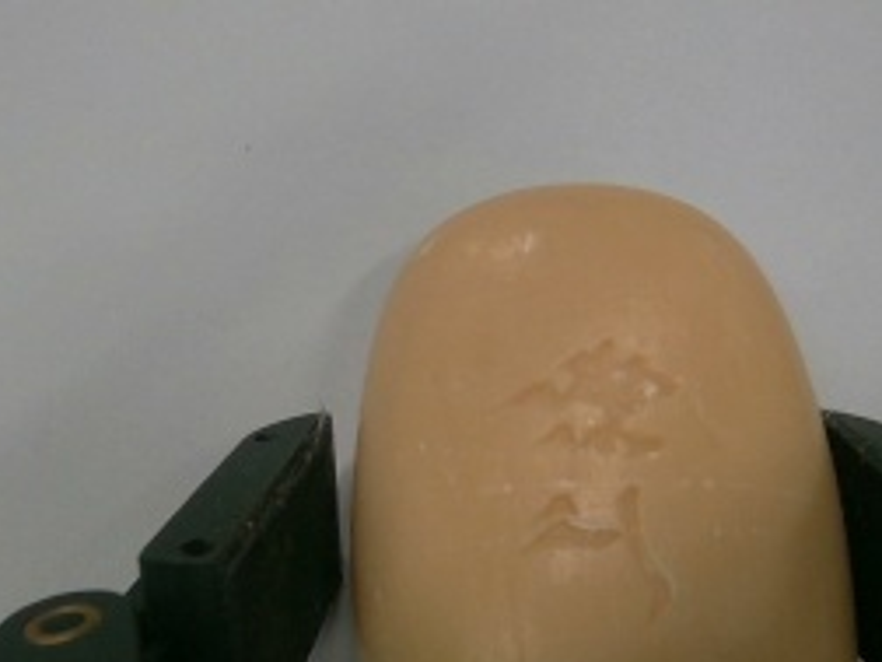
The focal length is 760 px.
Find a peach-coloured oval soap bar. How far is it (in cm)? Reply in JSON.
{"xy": [600, 551], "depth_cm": 7.2}
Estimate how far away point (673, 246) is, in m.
0.085
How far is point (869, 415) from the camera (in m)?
0.114
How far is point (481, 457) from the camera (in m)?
0.075
